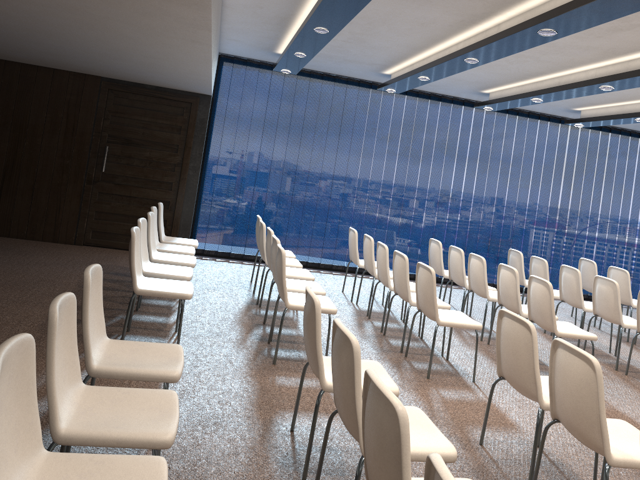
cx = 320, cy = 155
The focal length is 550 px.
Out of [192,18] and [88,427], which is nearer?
[88,427]

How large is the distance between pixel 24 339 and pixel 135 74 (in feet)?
19.2

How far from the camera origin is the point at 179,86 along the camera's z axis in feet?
25.4

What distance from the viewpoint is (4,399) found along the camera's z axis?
166cm

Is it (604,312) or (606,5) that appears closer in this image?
(606,5)

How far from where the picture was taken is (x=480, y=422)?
3788mm

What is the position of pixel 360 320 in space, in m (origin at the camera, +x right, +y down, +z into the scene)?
(0.45, 1.83, 6.04)

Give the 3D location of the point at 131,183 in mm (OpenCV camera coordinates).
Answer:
(-2775, 413, 8065)

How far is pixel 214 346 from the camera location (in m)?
4.52

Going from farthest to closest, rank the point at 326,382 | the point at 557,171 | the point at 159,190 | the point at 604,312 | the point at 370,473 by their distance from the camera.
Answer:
1. the point at 557,171
2. the point at 159,190
3. the point at 604,312
4. the point at 326,382
5. the point at 370,473

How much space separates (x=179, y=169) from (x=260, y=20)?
9.84ft

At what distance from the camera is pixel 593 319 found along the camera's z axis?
8171 millimetres

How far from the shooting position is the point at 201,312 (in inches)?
214

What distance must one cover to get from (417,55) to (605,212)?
214 inches

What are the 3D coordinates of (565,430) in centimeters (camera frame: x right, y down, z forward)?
(174, 195, 388)

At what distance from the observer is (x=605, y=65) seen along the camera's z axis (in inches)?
234

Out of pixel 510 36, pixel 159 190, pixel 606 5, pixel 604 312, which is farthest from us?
pixel 159 190

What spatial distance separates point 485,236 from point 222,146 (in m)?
4.68

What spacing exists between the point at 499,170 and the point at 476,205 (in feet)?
2.40

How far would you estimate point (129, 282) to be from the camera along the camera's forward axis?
6192 mm

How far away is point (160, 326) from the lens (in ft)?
15.8

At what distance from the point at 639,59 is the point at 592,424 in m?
4.15

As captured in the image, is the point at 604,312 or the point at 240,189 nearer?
the point at 604,312
